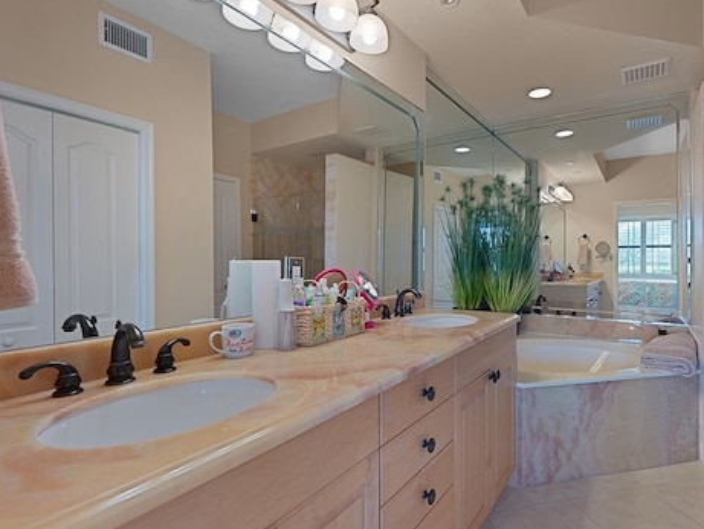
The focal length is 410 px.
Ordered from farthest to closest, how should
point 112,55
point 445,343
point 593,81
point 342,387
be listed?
point 593,81
point 445,343
point 112,55
point 342,387

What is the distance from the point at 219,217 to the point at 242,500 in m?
0.89

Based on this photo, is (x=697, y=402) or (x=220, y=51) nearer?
(x=220, y=51)

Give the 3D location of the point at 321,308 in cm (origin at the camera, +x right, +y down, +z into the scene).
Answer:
(-9, 14, 137)

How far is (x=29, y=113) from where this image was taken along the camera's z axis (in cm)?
98

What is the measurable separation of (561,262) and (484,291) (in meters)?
1.16

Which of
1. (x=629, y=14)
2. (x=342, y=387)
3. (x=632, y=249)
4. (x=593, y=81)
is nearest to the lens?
(x=342, y=387)

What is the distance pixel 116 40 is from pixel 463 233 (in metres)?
2.17

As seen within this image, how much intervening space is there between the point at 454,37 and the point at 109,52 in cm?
159

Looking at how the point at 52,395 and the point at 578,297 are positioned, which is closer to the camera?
the point at 52,395

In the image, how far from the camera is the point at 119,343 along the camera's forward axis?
990 millimetres

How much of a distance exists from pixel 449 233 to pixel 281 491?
2245 mm

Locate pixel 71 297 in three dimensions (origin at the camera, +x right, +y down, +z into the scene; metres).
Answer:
(-0.64, 0.08, 1.03)

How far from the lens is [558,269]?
3367 millimetres

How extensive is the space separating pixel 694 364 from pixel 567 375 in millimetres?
749

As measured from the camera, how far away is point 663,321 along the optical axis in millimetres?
2705

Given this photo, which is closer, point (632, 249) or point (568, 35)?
point (568, 35)

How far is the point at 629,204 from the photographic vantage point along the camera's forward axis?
310 cm

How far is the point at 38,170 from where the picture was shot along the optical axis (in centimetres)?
98

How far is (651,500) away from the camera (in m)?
1.86

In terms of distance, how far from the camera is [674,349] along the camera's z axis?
2.17m

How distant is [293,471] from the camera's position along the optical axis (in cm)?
74

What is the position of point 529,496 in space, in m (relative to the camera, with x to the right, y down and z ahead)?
(0.92, 1.20, 1.99)
